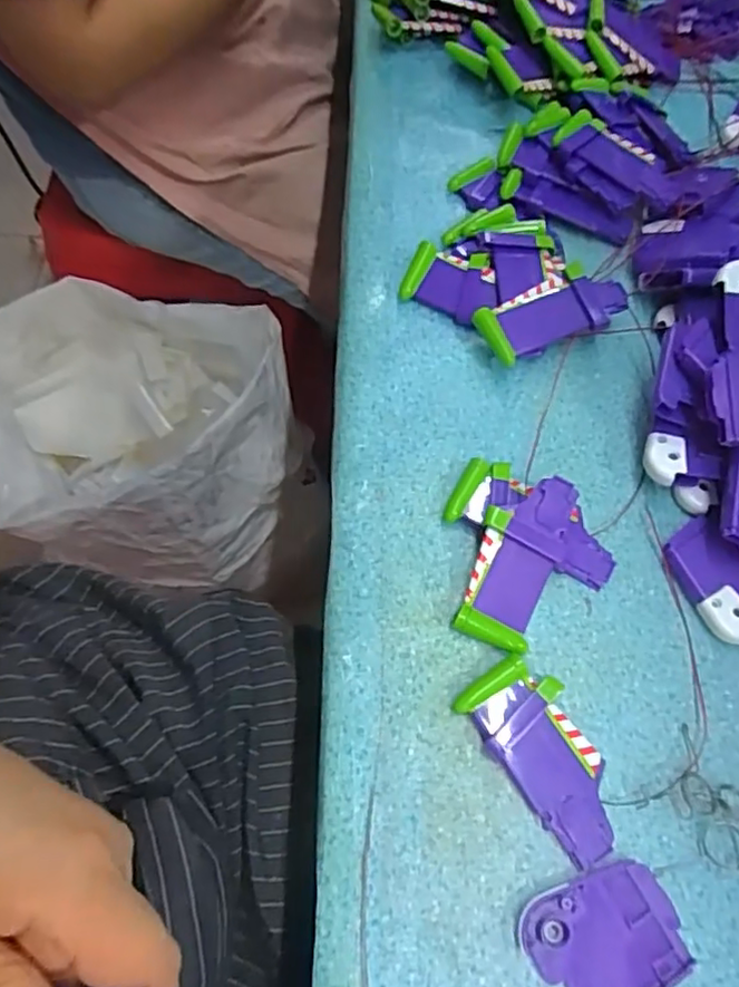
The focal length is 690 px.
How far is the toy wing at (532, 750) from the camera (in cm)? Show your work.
Opposite edges: (480, 676), (611, 851)
Physical size ~ 9.7 cm
Apparent size = sqrt((611 - 480)**2 + (851 - 676)**2) = 219 px
Depth = focal length * physical size / apparent size = 690 * 9.7 / 219 = 30.6 cm
